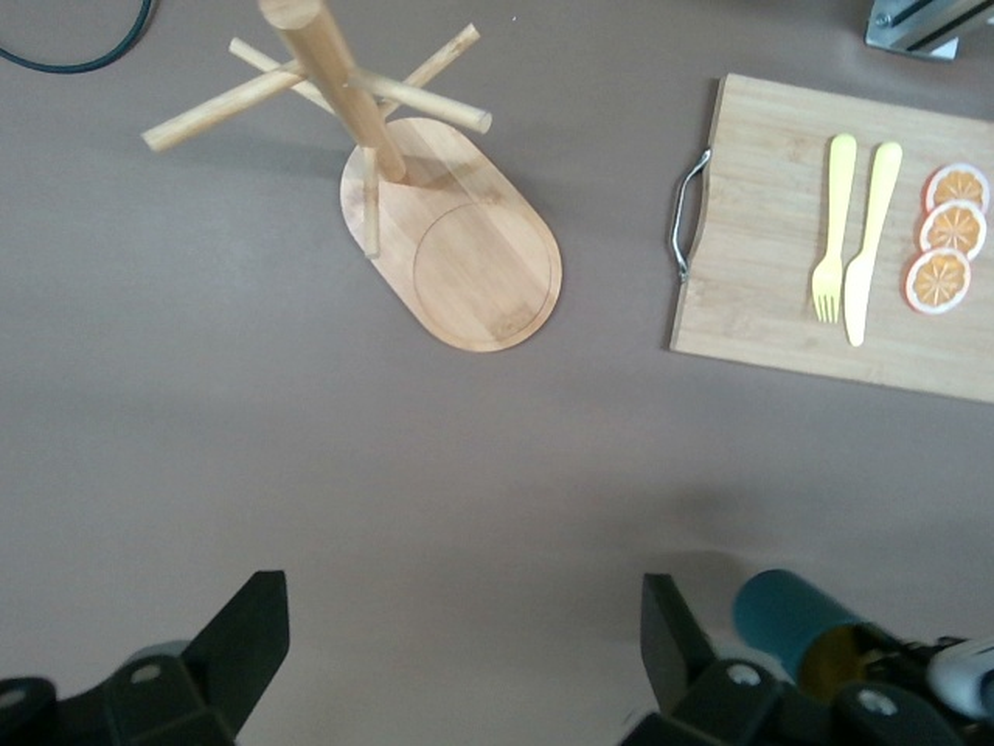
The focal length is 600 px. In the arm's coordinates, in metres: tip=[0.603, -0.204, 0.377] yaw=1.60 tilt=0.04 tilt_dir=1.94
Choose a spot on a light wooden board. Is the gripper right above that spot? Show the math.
Light wooden board: pixel (747, 311)
Spot straight below the gripper: (475, 417)
Offset right in the picture: about 0.242 m
Offset up in the picture: about 0.090 m
Picture right, in the arm's axes = (cos(yaw), sin(yaw)) = (cos(1.60), sin(1.60)) = (-0.029, 1.000)
Picture up, in the arm's axes = (-sin(yaw), cos(yaw)) = (-1.000, -0.029)
Move = offset right * picture right + offset up * picture up = 0.242 * (-0.029, 1.000) + 0.090 * (-1.000, -0.029) = (-0.097, 0.239) m
Target = tip + move = (0.603, -0.204) + (-0.097, 0.239) = (0.506, 0.035) m
Length of the move = sqrt((-0.097)^2 + 0.239^2) = 0.258 m
Lined up (within 0.02 m)? 0.258 >= 0.02, so no
